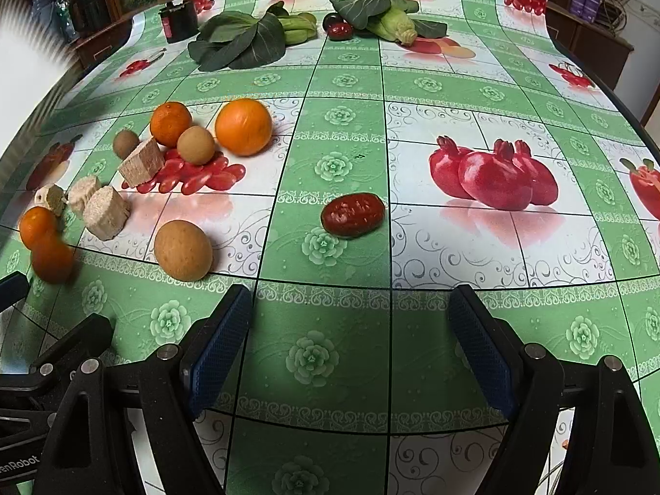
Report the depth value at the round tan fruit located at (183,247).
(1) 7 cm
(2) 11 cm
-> 2
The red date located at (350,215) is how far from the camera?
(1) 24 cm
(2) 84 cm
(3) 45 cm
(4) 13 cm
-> 4
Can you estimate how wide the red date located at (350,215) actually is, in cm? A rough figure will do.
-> 2 cm.
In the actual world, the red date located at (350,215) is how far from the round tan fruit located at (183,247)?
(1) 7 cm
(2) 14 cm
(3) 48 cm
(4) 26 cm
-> 1
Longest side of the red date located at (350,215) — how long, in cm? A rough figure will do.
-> 3 cm.
